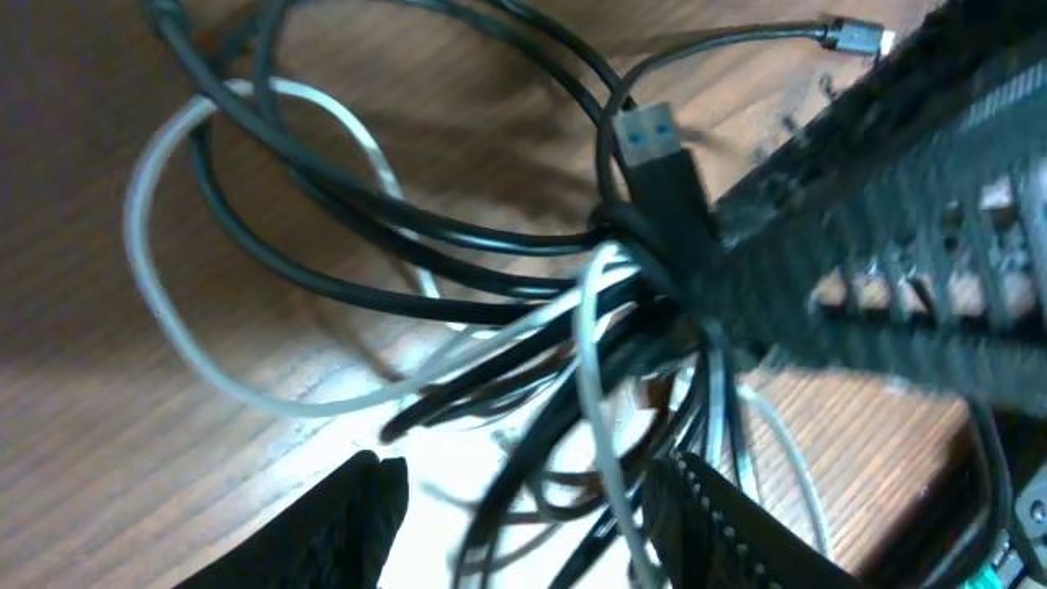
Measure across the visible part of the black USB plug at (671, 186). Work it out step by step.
Actual size ≈ 1.4 cm
Edge pixels: (634, 201), (698, 177)
Size in the image = √((698 - 634)² + (201 - 177)²) = 68 px
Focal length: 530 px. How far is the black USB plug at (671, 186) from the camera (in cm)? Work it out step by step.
Depth = focal length × actual size / size in the image = 530 × 1.4 / 68 = 10.9 cm
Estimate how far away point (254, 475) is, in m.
0.155
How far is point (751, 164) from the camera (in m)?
0.204
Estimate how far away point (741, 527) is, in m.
0.067
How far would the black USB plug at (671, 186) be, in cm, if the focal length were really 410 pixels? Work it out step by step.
Depth = focal length × actual size / size in the image = 410 × 1.4 / 68 = 8.4 cm
